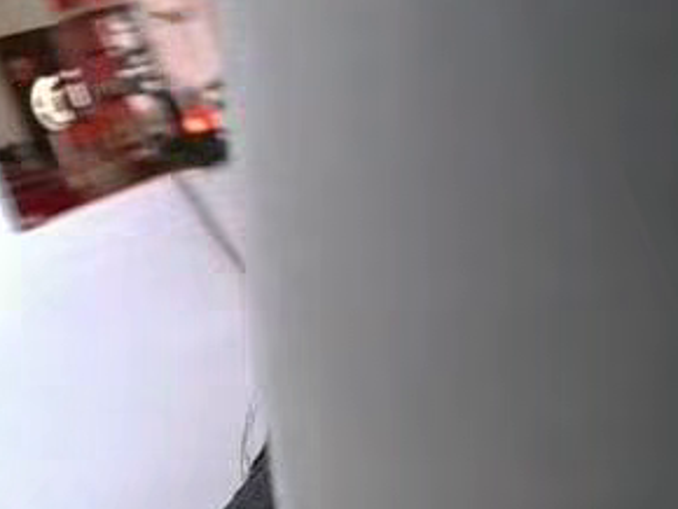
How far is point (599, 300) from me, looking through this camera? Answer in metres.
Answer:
0.04
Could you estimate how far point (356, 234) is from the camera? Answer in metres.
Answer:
0.05
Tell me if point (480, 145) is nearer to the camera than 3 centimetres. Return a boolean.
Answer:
false
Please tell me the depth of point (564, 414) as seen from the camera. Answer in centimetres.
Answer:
5
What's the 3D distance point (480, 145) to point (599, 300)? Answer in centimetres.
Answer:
1
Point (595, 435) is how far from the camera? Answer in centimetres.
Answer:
5
